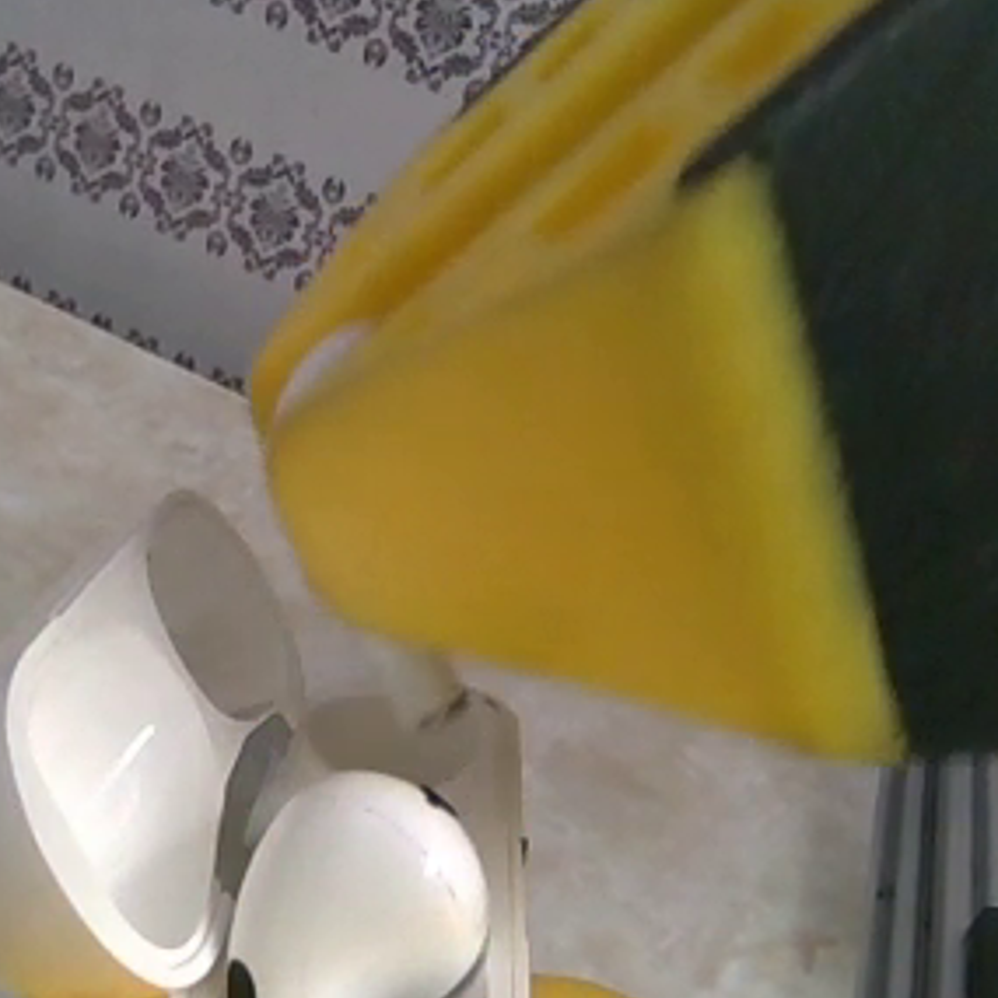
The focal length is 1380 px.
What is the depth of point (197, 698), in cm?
9.7
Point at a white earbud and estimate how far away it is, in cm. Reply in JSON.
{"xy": [358, 912], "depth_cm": 7.8}
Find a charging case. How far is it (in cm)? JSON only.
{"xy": [78, 824], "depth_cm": 7.6}
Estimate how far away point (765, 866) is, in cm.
53.0
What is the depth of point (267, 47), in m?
0.744
